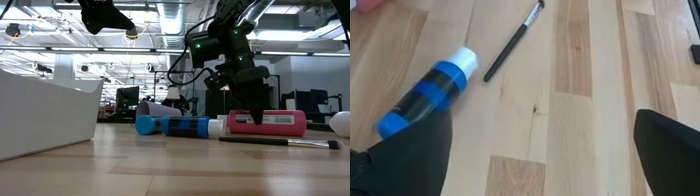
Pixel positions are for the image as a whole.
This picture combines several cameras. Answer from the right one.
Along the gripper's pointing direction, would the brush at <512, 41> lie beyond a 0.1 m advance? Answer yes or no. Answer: yes
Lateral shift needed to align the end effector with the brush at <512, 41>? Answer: To line the gripper up with the brush at <512, 41>, it needs to move 0.018 m left.
